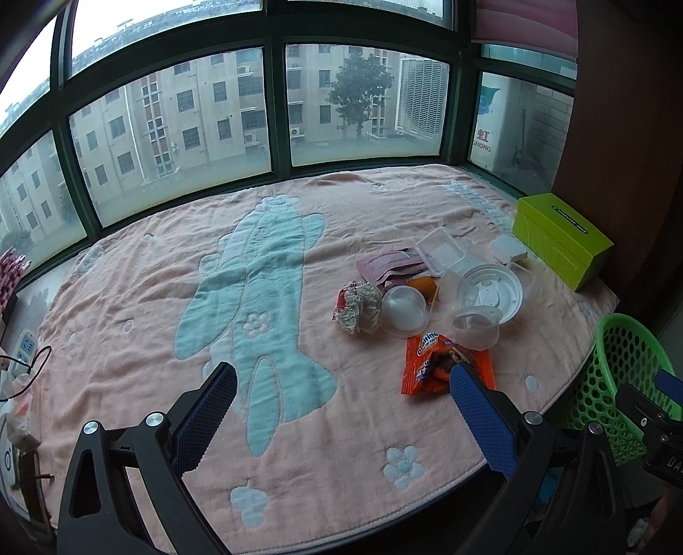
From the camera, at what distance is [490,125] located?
2.700 ft

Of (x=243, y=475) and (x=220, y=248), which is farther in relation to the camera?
(x=220, y=248)

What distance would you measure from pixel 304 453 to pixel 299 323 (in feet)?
0.52

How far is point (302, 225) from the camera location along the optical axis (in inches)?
19.43

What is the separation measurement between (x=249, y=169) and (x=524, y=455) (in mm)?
775

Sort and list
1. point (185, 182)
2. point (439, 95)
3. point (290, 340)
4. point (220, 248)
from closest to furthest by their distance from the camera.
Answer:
point (290, 340) → point (220, 248) → point (185, 182) → point (439, 95)

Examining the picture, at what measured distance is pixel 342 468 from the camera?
0.645 ft

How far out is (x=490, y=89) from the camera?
2.358ft

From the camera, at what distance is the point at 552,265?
1.293 ft

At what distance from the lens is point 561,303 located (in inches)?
12.95

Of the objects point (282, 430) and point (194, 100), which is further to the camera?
point (194, 100)

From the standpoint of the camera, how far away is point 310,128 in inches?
24.92

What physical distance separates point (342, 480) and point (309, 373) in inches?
4.68

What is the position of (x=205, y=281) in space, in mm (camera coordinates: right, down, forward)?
(-213, -15, 373)

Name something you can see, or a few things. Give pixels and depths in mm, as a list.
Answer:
- pink blanket (128, 299): 345 mm
- orange snack wrapper (431, 359): 247 mm
- crumpled paper ball (359, 305): 282 mm

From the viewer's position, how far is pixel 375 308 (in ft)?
0.94

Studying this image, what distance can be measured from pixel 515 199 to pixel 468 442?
730 millimetres

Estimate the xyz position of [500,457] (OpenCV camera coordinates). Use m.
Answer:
(0.051, 0.053, 0.060)
